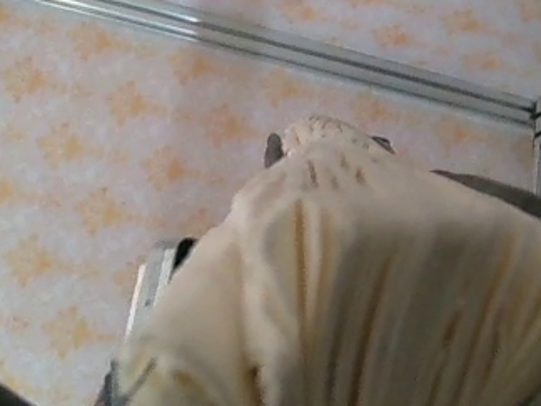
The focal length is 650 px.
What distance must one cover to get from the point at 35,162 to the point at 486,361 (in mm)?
808

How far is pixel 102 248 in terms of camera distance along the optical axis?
2.609 feet

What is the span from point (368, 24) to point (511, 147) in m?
0.29

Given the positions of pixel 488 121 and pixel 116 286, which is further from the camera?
pixel 488 121

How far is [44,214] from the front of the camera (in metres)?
0.79

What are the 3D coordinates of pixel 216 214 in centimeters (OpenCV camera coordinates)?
(-6.6, 1.5, 82.3)

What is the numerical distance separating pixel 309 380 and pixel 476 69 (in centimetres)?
85.9

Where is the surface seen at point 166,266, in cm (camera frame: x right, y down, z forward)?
(-4.7, 2.9, 30.1)

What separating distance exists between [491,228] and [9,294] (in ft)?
2.59

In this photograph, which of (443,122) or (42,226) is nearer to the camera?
(42,226)

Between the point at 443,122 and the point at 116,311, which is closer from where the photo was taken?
the point at 116,311

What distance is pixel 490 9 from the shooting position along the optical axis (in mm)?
710

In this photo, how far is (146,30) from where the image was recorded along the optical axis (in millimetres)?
855

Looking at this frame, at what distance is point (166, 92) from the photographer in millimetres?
844

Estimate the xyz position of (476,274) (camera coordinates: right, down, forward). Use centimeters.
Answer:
(1.8, 0.6, 5.5)

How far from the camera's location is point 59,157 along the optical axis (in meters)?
0.81

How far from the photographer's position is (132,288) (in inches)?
31.13

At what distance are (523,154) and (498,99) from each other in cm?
8.9

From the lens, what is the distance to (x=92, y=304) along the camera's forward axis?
78.1 cm

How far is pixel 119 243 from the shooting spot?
31.45 inches

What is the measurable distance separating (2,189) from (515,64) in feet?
2.12
